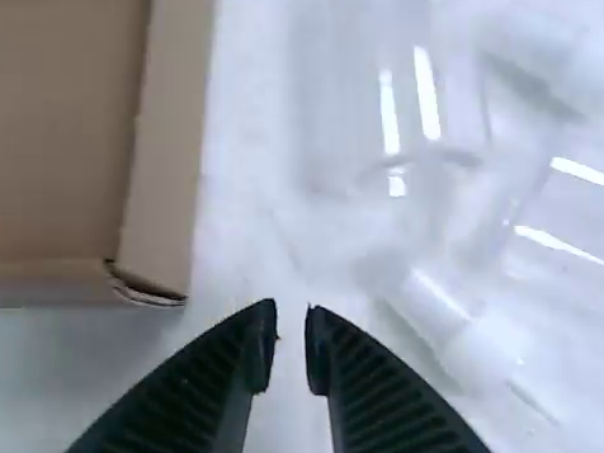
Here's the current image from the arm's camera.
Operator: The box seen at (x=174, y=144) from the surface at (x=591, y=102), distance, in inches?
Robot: 5.4 inches
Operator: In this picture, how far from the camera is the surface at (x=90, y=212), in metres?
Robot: 0.209 metres
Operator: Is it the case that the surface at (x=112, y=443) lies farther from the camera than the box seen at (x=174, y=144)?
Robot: no
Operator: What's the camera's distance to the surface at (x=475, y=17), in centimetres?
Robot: 20.8 centimetres
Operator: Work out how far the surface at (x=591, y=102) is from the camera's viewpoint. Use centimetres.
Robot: 19.0 centimetres
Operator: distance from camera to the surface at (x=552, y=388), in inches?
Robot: 6.6 inches
